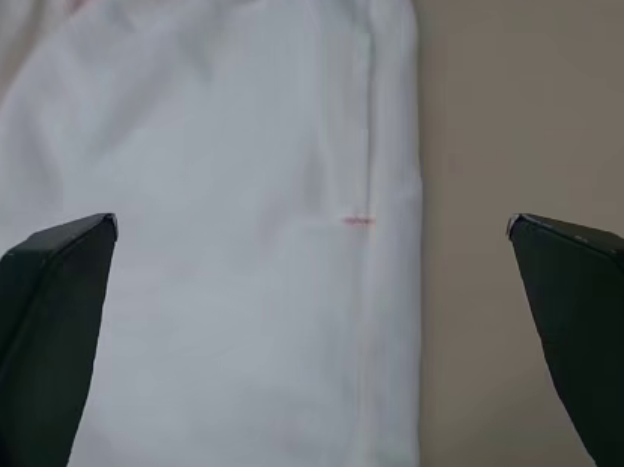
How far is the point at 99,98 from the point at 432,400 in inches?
9.09

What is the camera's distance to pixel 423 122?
265 mm

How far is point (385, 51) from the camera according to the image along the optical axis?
286mm

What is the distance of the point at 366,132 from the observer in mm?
260

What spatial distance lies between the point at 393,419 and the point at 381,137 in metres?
0.119

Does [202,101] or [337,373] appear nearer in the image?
[337,373]

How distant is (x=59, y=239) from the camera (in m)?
0.082

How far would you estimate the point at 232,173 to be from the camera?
0.881ft

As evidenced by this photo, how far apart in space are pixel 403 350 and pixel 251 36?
0.635ft

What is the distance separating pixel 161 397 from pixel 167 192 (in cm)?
9.7

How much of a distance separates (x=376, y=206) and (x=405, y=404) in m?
0.079

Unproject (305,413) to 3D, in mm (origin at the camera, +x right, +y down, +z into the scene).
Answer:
(-2, 60, 202)

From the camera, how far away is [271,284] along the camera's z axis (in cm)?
23.2

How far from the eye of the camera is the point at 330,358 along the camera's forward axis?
21.1cm

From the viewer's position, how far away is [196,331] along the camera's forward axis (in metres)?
0.228

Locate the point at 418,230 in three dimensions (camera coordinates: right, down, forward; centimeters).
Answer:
(4.1, -0.2, 23.3)

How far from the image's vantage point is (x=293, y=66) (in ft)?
0.963

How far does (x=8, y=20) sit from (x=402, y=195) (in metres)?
0.252

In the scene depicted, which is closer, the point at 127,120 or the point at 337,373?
the point at 337,373

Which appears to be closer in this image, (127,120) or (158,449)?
(158,449)

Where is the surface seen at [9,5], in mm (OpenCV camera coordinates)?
(-175, -133, 320)
